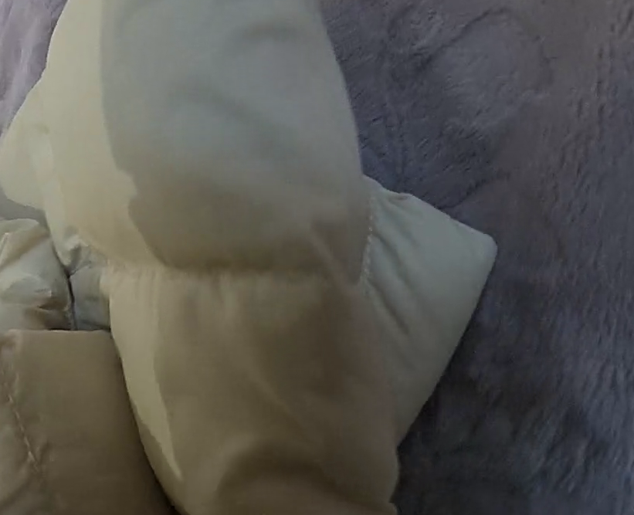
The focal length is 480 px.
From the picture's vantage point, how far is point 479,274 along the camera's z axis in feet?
0.284

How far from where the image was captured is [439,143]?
0.309 feet

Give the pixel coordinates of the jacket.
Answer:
[239, 316]

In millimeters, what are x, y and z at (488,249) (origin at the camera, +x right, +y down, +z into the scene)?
(33, -3, 87)

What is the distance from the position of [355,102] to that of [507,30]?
4.1 centimetres

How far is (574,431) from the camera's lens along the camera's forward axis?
0.076 m

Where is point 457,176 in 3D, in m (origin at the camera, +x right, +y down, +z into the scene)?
(0.029, -0.017, 0.092)

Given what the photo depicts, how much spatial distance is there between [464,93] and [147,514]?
3.90 inches

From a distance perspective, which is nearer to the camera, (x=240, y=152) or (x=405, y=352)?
(x=240, y=152)

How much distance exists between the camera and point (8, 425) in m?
0.058

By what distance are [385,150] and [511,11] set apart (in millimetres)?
43

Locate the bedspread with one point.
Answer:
(585, 199)

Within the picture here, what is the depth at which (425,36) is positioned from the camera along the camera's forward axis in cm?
9.2

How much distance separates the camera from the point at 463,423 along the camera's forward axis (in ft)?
0.305

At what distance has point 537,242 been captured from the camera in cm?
8.2

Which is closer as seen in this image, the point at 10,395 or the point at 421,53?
the point at 10,395

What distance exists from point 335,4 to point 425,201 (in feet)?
0.174

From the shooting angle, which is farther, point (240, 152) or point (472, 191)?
point (472, 191)

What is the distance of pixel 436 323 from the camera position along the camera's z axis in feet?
0.277
